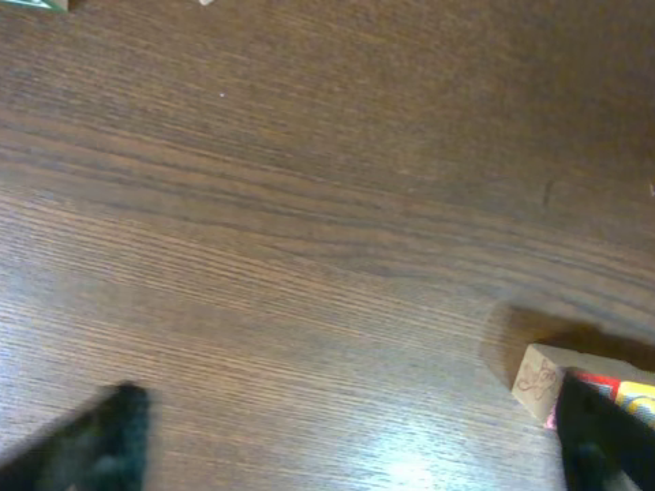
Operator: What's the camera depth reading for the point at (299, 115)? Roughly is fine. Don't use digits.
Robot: Nineteen centimetres.
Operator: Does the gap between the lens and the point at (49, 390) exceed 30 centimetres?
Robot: No.
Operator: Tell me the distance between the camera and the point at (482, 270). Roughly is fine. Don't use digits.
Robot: Twenty-one centimetres.
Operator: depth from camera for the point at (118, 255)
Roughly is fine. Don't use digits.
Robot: Nineteen centimetres.
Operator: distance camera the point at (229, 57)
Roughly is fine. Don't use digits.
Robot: Eighteen centimetres.
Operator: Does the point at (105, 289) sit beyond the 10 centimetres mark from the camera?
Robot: Yes.
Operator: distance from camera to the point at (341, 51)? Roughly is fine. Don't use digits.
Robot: Nineteen centimetres.
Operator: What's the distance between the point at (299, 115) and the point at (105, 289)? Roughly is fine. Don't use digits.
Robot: Eleven centimetres.
